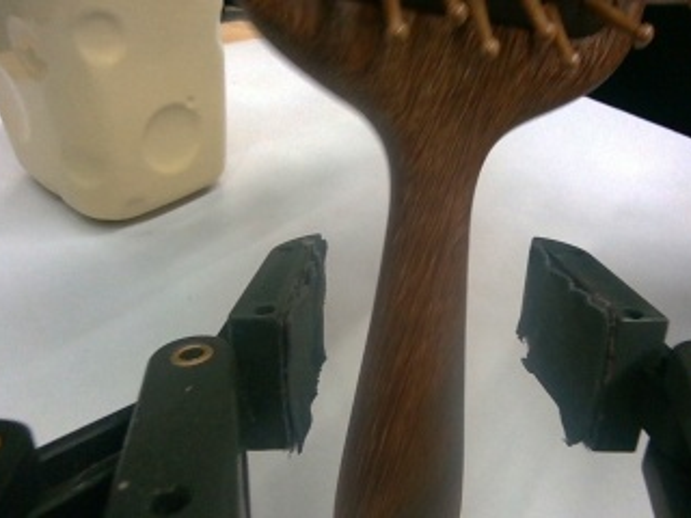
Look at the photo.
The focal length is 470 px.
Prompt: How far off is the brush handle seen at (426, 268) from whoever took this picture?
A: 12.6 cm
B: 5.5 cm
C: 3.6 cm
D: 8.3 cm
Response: D: 8.3 cm

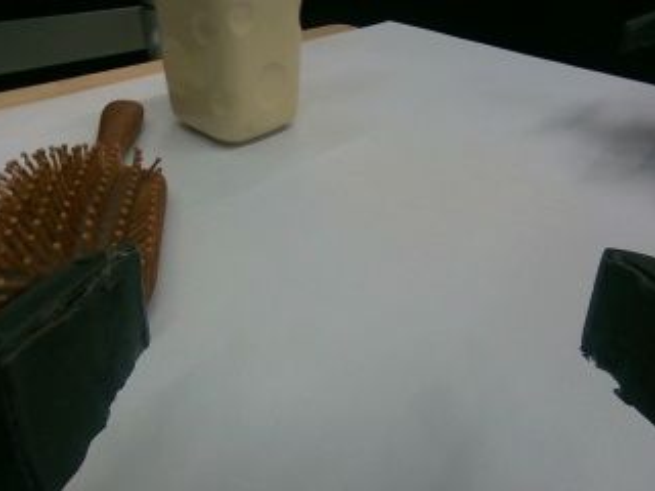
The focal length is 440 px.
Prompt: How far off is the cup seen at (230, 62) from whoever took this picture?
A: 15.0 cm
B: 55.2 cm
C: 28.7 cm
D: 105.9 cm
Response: C: 28.7 cm

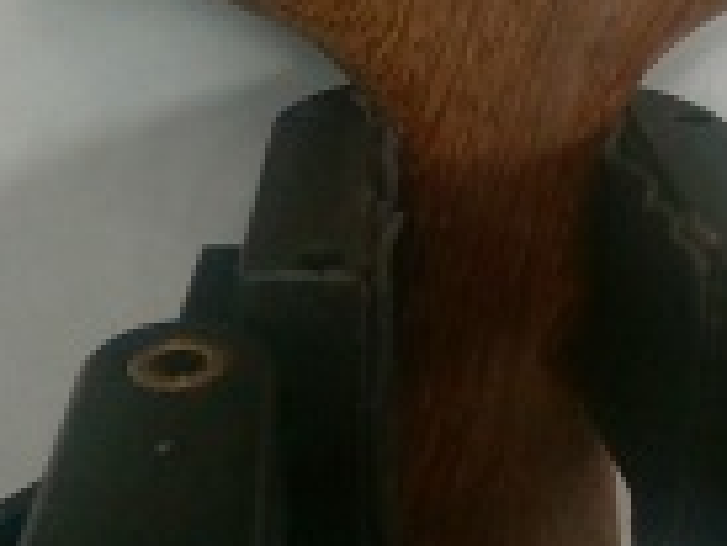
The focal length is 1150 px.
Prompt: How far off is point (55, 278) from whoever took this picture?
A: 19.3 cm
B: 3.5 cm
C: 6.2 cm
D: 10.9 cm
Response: D: 10.9 cm

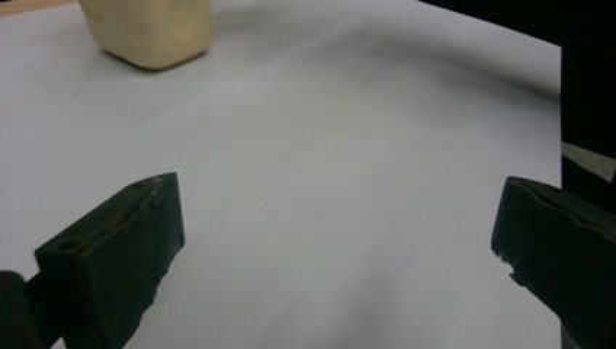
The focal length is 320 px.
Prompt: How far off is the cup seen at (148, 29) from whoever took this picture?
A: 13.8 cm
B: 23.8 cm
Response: B: 23.8 cm

